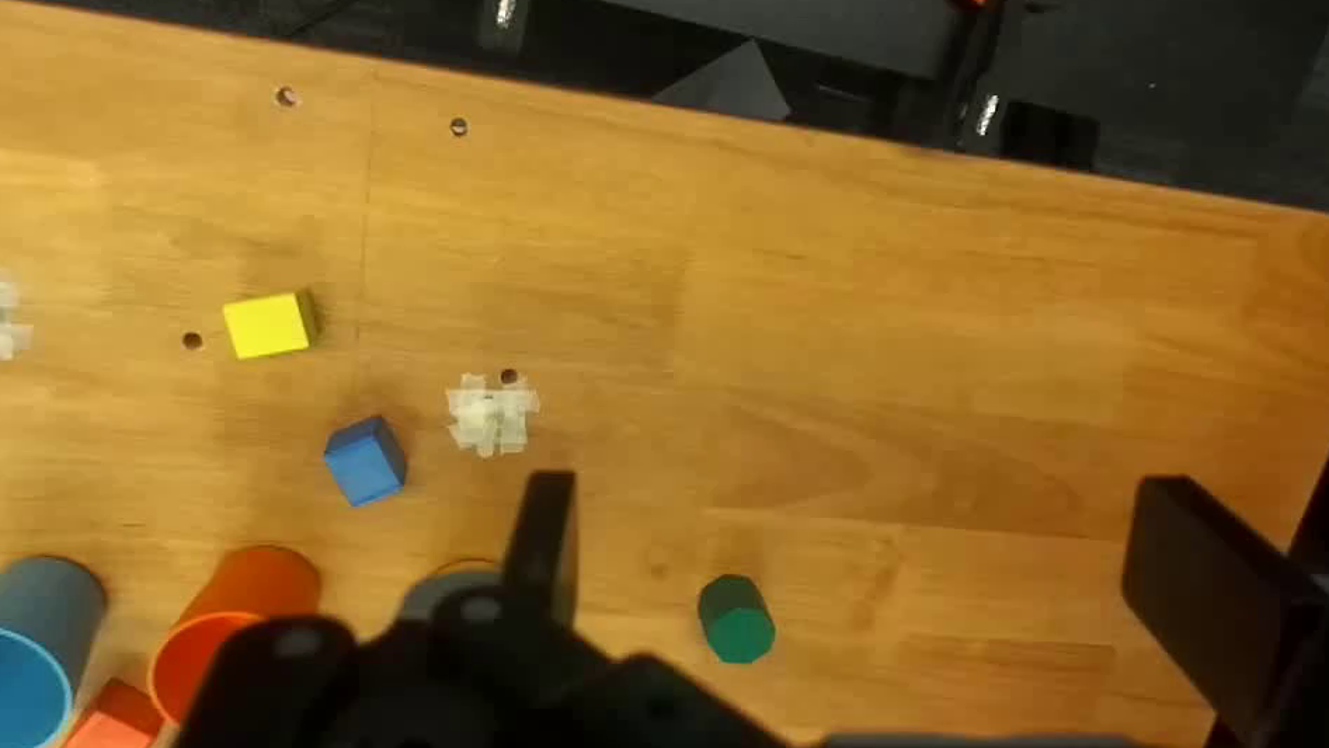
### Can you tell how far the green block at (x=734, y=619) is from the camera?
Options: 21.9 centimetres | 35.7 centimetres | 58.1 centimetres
58.1 centimetres

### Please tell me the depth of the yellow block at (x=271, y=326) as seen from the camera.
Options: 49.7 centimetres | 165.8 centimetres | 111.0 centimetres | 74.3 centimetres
49.7 centimetres

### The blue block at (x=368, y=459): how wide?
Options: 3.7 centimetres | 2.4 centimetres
3.7 centimetres

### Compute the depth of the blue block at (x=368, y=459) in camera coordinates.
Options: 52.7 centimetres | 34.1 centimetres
52.7 centimetres

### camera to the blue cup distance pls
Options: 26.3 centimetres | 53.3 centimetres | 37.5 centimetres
53.3 centimetres

